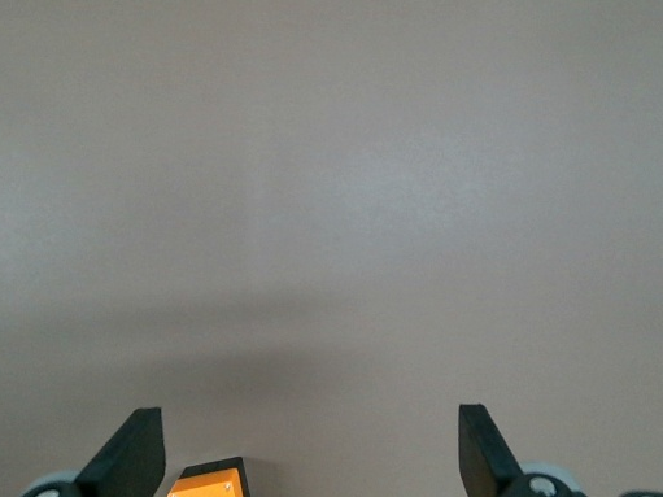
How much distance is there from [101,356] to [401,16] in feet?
1.78

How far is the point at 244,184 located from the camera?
0.60 meters

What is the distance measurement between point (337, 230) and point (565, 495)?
50.6 cm

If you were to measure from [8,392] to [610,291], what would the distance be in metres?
0.73

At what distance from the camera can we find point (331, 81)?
1.953 feet

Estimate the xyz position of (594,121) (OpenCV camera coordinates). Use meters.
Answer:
(0.321, -0.155, 0.593)

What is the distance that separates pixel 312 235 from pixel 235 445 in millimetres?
268

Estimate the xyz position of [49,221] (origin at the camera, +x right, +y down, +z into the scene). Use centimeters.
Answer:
(-33.6, -3.3, 60.4)

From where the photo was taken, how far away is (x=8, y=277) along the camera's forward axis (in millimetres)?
607

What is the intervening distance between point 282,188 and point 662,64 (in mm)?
488

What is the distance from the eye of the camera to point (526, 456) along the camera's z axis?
1.992 feet

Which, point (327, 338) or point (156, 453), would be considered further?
point (327, 338)

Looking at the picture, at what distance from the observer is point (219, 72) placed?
597mm

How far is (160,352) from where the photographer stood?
0.61 metres

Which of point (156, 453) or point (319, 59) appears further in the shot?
point (319, 59)

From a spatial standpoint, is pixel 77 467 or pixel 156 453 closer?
pixel 156 453

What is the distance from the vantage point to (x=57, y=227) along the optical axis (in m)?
0.60

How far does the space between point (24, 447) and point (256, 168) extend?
433mm

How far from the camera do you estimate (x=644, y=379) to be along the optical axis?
602 millimetres

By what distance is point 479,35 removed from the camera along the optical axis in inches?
23.28

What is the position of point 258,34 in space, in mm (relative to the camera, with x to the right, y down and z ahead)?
(-87, -257, 595)
